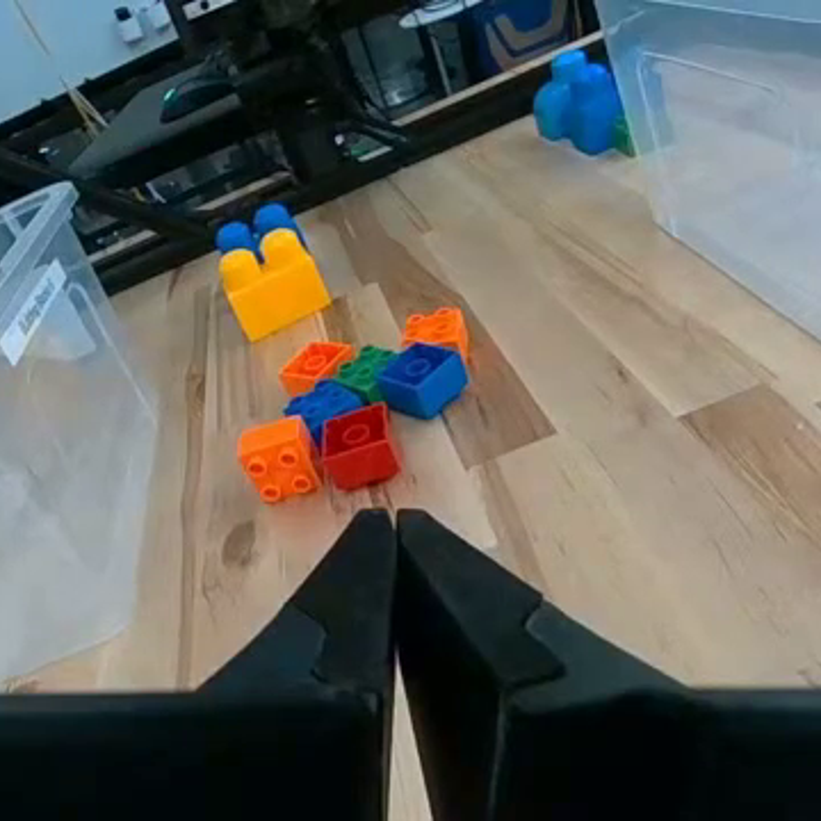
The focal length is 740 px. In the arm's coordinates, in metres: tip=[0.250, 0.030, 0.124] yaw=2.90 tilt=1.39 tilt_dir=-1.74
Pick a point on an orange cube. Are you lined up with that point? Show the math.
Orange cube: at (274, 452)
Going straight down, the gripper lands: below the picture
Offset right in the picture ≈ -0.080 m
Offset up in the picture ≈ 0.203 m
Picture right, in the arm's axes = (cos(yaw), sin(yaw)) = (cos(2.90), sin(2.90)) = (-0.971, 0.239)
Picture up, in the arm's axes = (-sin(yaw), cos(yaw)) = (-0.239, -0.971)
Move = offset right × picture right + offset up × picture up = -0.080 × (-0.971, 0.239) + 0.203 × (-0.239, -0.971) = (0.029, -0.216) m
Goal = tip + move = (0.250, 0.030) + (0.029, -0.216) = (0.279, -0.186) m
Distance to move = √(0.029² + (-0.216)²) = 0.218 m
Lined up (within 0.02 m)? 0.218 ≥ 0.02, so no
